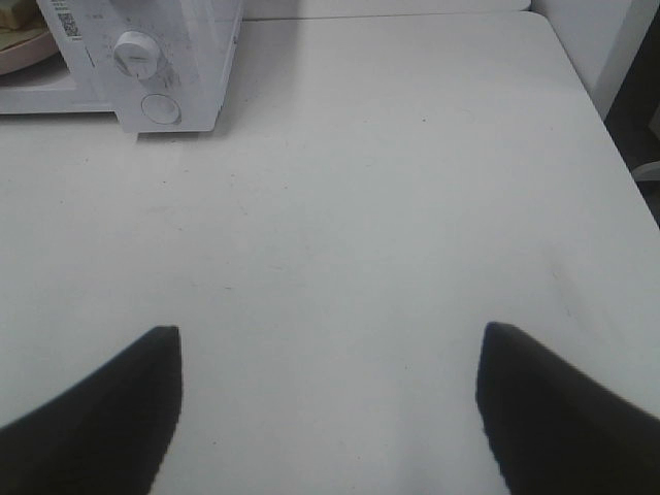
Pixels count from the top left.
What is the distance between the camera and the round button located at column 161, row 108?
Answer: The camera is 49.9 centimetres from the round button located at column 161, row 108.
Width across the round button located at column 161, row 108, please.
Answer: That'd be about 3.6 centimetres.
